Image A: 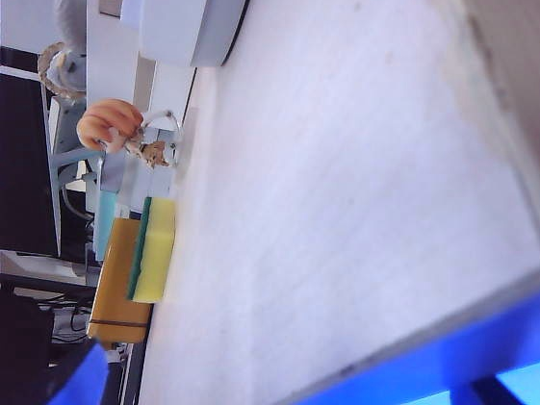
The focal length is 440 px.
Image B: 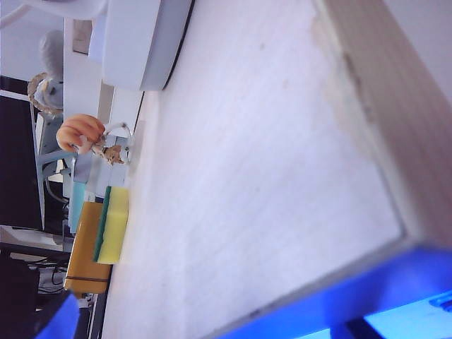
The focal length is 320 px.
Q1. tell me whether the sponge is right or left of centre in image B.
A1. left

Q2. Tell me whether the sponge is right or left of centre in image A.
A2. left

